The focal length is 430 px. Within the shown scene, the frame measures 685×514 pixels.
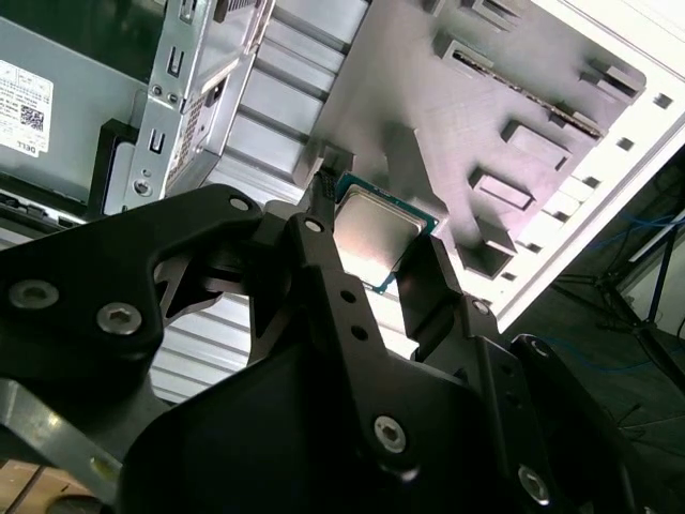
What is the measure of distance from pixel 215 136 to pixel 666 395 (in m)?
2.255

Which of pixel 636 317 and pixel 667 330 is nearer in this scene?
pixel 636 317

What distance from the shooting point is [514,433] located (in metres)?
0.078

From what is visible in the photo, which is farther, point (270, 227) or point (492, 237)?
point (492, 237)

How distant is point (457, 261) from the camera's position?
1.420ft

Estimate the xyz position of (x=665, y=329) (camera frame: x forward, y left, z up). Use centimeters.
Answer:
(144.1, -111.5, -26.1)

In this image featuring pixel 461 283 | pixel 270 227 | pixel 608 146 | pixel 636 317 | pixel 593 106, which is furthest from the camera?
pixel 636 317

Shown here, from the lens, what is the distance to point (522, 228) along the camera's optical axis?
1.324 feet

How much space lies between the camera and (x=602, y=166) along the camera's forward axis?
37.3 cm

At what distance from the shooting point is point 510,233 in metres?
0.408

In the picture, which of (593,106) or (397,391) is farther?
(593,106)

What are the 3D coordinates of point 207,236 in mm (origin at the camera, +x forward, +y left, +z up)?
(95, 30, 4)

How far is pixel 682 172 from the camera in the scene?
1241 millimetres

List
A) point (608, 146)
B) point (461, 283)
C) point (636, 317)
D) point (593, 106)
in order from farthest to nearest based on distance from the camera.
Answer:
point (636, 317)
point (461, 283)
point (608, 146)
point (593, 106)

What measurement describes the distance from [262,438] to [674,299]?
170.5cm

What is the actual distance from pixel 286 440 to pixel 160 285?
4.5 centimetres

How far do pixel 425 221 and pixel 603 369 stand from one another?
6.515 feet

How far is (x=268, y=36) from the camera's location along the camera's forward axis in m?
0.324

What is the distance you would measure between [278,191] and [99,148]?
20.6cm

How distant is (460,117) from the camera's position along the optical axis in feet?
1.134

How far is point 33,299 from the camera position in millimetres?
63

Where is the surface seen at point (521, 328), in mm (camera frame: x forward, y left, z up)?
(1624, -694, -287)

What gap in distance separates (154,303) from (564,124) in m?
0.341
